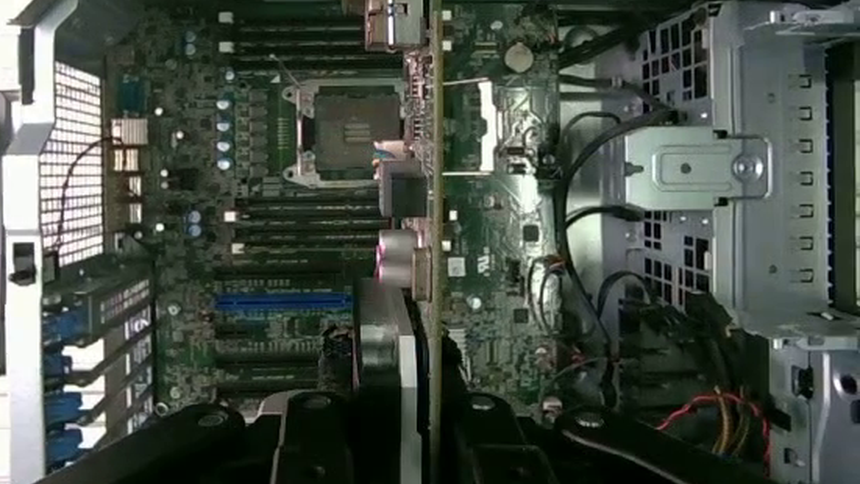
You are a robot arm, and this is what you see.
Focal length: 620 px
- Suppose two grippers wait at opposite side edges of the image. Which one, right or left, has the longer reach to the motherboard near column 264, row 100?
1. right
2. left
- 1
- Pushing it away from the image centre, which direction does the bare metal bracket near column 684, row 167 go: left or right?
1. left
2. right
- 2
